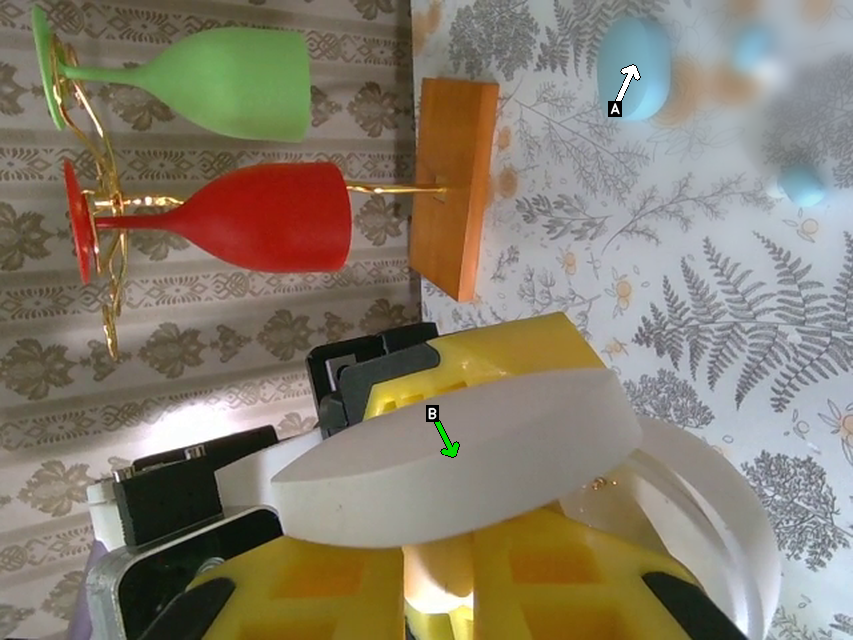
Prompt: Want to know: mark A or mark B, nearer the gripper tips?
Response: mark B

